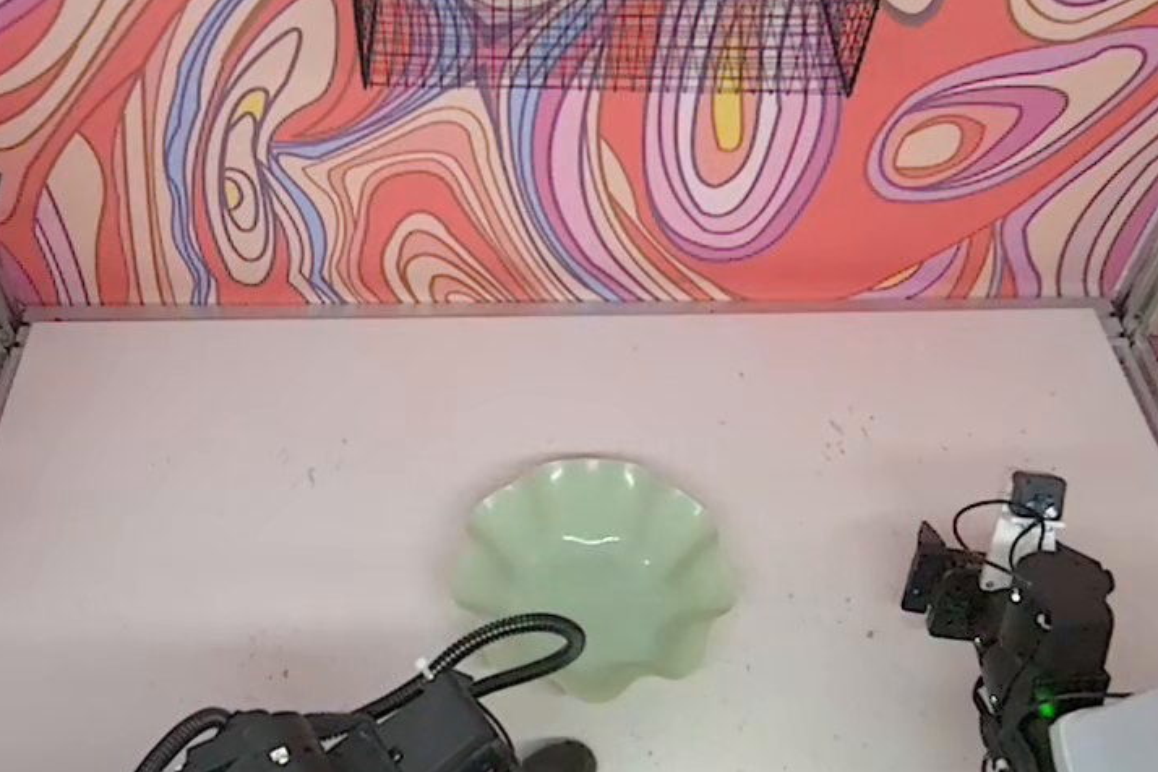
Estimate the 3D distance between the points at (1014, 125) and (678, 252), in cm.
34.0
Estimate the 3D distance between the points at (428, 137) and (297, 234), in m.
0.180
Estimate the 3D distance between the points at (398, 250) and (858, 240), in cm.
47.7
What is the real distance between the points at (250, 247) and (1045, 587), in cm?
81.1
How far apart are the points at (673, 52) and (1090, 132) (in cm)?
41.5
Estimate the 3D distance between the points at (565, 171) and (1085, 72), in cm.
48.2
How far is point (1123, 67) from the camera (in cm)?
107.6
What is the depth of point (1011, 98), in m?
1.102
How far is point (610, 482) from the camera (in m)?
1.032
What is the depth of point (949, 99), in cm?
110.1
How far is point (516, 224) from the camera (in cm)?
120.8
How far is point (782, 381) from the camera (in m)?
1.192
